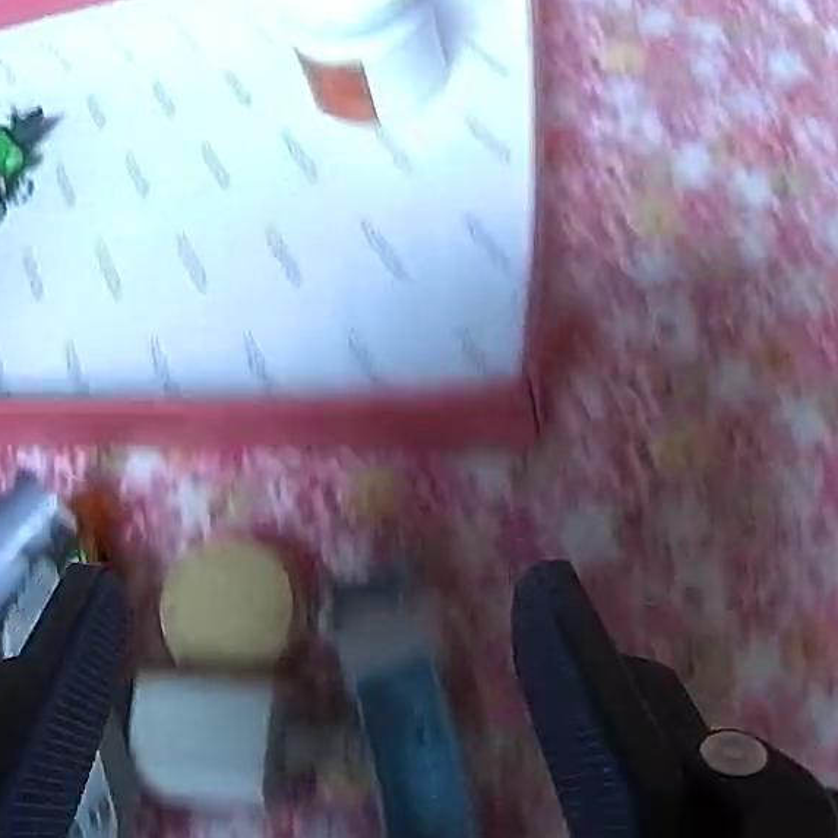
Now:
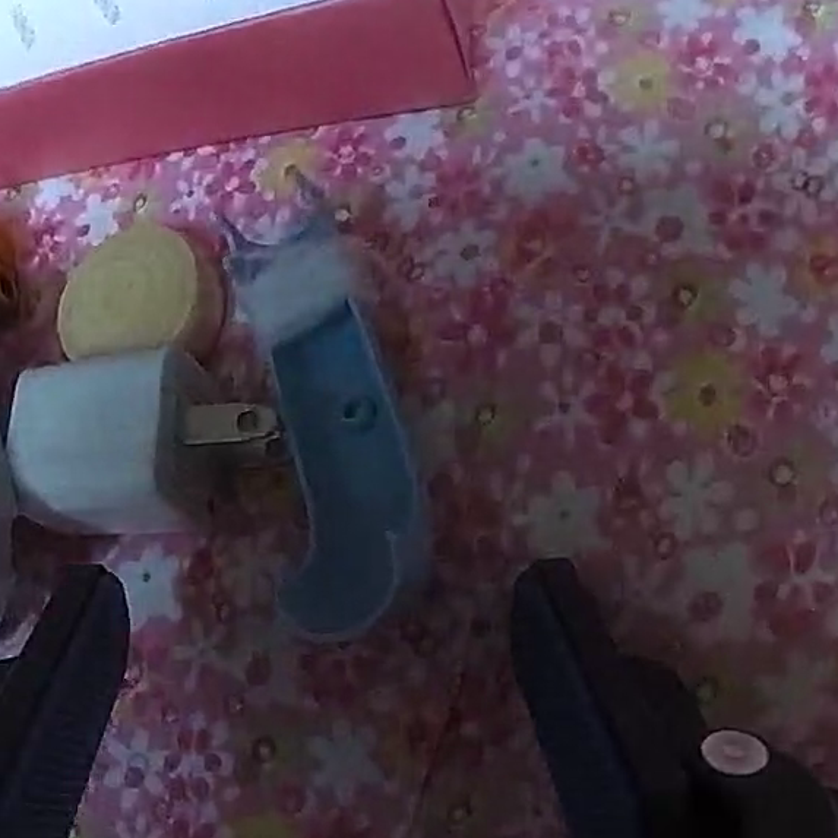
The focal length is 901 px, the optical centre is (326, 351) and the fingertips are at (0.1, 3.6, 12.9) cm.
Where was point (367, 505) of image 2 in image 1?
[430, 824]
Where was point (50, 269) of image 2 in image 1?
[144, 547]
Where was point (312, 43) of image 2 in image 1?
[406, 414]
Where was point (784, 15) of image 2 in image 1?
[818, 403]
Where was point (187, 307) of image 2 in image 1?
[282, 630]
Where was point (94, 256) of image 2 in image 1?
[191, 554]
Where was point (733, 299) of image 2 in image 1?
[735, 664]
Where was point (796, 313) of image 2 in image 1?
[784, 682]
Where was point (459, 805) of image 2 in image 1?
out of view
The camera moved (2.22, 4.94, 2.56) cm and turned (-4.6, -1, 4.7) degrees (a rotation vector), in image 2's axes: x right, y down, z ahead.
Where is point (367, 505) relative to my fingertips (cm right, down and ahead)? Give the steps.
Match in image 1: (430, 824)
Lens distortion: too large to triangulate
Depth by eye ≈ 12.4 cm
Right of the camera = (x − centre x) × depth / focal length = (367 − 326) × 12.4 / 901 = 0.6 cm
Down from the camera = (y − centre y) × depth / focal length = (505 − 351) × 12.4 / 901 = 2.1 cm
From the fingertips = (right, down, depth) − fingertips = (0.6, 2.1, 12.4) − (0.1, 3.6, 12.9) = (0.5, -1.5, -0.5) cm
Is that point where the fingertips would close? maybe
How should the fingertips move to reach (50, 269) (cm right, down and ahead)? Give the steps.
Match in image 1: (144, 547)
Lens distortion: small
Corrected for the turn = (144, 547) rotated by (4.6, 1, -4.7) degrees = (176, 485)
Disparity in y = 485 − 269 = 216 px
Pixels from centre = 485 − 351 = 134 px
Depth = (focal length × move down − pixels from centre × move ahead) / disparity = (901 × 4.94 − 134 × 2.56) / 216 = (4450.94 − 343.04) / 216 = 4107.9 / 216 = 19.0 cm
Right of the camera ≈ -6.0 cm
Down from the camera ≈ -1.8 cm
From the fingertips = (right, down, depth) − fingertips = (-6.0, -1.8, 19.0) − (0.1, 3.6, 12.9) = (-6.1, -5.4, 6.1) cm
Is that point where the fingertips would close? no
